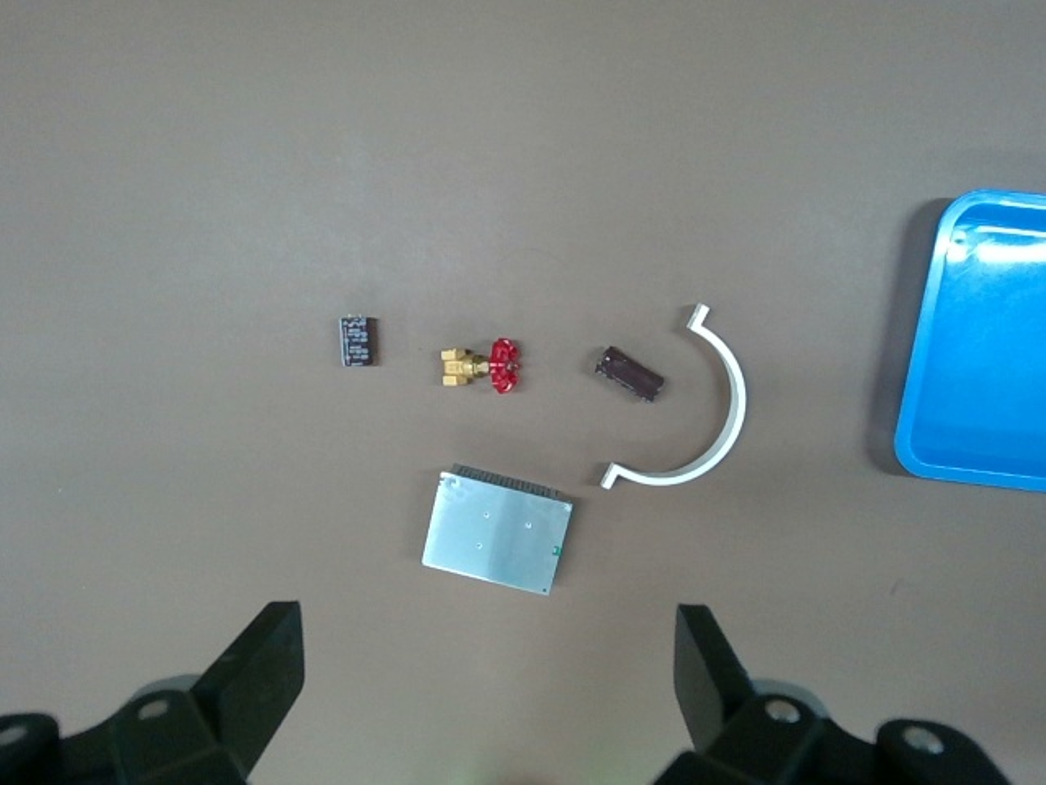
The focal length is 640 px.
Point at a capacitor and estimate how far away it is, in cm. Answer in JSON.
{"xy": [631, 373], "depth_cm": 59.9}
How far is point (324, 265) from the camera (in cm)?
62.2
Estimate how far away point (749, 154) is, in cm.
58.6
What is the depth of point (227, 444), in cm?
65.6
